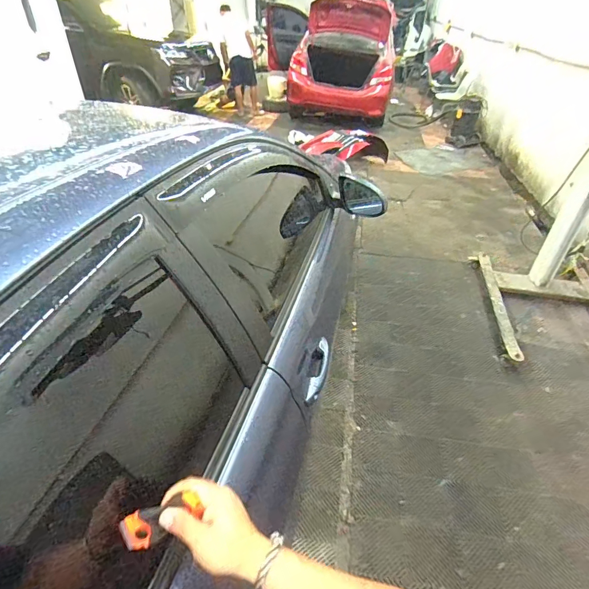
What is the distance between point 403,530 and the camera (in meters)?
1.543

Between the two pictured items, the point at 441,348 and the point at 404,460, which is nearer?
the point at 404,460

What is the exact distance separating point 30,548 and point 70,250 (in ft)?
1.862

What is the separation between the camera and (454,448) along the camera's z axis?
5.969ft

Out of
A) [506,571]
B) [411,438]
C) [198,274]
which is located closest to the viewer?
[198,274]

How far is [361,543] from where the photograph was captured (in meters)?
1.491

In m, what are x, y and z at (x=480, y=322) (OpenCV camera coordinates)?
(1.242, 0.186, 2.562)

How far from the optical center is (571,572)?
1442 millimetres

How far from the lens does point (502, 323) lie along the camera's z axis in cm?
240.5

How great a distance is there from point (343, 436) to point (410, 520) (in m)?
0.454

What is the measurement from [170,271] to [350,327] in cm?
194.6

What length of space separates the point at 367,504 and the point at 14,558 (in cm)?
131.6

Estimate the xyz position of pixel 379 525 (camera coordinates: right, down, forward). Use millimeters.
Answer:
(344, 937, 1550)

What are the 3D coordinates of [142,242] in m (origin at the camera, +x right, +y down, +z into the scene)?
(-0.226, -0.078, 0.568)

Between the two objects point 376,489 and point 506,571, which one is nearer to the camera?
point 506,571

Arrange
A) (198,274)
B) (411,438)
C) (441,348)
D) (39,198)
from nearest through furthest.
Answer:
(39,198) < (198,274) < (411,438) < (441,348)

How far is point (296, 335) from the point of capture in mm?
974

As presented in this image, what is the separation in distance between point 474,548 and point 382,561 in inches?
14.11

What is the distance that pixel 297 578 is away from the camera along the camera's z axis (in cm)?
43.9

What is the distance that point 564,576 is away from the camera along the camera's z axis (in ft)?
4.732

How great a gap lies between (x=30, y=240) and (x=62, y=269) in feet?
0.149

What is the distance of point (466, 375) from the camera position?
7.380ft

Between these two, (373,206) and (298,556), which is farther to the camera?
(373,206)
